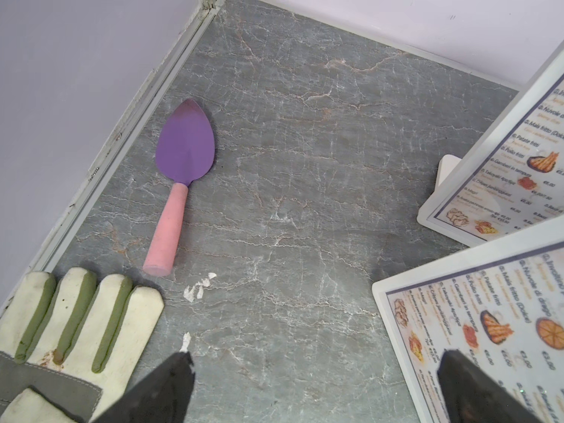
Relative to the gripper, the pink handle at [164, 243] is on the left.
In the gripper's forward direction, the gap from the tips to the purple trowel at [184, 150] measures two hundred sixty-four millimetres.
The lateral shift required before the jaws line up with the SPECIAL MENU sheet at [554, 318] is one hundred forty millimetres right.
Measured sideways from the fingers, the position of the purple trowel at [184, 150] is one hundred fifty-eight millimetres left.
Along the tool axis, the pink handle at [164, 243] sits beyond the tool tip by one hundred sixty-four millimetres.
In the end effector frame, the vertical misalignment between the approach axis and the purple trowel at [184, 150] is twenty millimetres up.
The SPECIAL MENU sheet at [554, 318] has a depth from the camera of one hundred forty-five millimetres.
